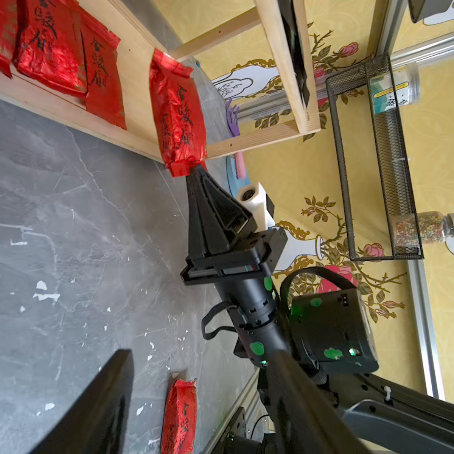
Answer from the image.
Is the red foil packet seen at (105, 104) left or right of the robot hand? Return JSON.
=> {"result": "left"}
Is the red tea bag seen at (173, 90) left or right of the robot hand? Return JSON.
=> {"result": "left"}
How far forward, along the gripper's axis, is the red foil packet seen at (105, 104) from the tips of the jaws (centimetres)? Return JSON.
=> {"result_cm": 22.5}
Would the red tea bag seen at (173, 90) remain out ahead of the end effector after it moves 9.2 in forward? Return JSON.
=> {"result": false}
